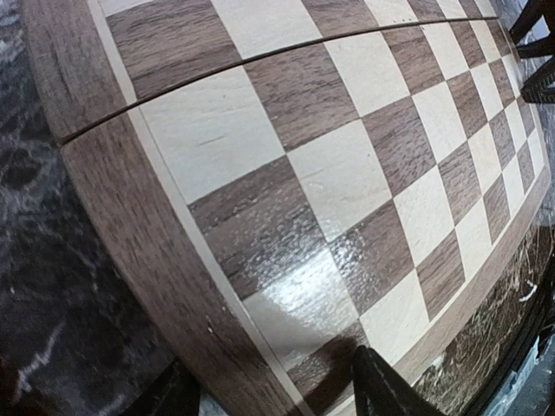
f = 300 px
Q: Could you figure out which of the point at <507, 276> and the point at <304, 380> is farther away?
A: point at <507, 276>
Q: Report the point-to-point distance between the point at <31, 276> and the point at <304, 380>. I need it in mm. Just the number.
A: 98
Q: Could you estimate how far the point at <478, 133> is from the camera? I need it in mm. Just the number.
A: 121
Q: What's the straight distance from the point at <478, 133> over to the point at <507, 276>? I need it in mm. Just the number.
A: 142
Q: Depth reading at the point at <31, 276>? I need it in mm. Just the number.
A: 77
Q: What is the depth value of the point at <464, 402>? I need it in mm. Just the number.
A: 173
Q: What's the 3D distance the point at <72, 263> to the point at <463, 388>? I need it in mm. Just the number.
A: 264
